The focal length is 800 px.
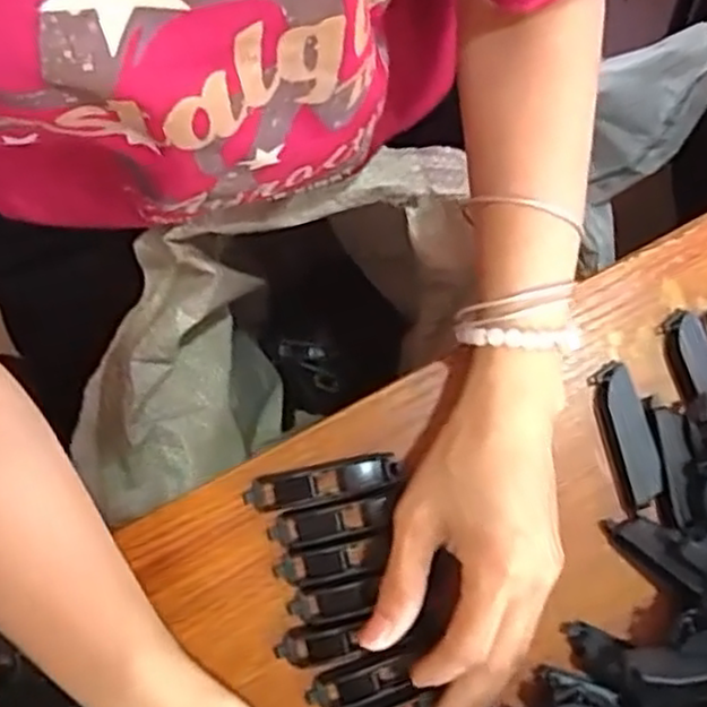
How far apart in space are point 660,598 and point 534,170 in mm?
217

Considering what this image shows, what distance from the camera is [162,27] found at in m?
0.251

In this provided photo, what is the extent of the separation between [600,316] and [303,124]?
7.00 inches

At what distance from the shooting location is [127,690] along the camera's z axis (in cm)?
32.8

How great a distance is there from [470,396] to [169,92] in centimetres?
16.9

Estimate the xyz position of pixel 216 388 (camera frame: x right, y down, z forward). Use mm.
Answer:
(-93, 25, 572)

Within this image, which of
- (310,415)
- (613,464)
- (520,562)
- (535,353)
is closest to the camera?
(520,562)

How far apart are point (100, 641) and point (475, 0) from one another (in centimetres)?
31.9

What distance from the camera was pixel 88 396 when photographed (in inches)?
20.23

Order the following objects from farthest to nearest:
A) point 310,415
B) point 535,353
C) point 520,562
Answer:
point 310,415
point 535,353
point 520,562

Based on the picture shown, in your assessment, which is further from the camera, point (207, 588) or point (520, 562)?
point (207, 588)

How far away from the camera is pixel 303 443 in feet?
1.354

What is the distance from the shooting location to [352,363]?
85.8cm

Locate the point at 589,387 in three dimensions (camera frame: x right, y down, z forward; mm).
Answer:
(122, 18, 400)

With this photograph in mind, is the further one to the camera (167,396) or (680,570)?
(167,396)

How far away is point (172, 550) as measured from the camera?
0.404 meters

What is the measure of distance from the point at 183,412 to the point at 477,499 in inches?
11.13

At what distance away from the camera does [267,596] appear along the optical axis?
399mm

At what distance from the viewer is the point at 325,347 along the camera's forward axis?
856 millimetres

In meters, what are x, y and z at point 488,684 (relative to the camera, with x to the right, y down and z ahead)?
(0.059, 0.144, 0.342)

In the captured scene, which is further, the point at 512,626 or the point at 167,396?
the point at 167,396

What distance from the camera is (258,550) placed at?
401 millimetres

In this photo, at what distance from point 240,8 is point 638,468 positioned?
0.269 m
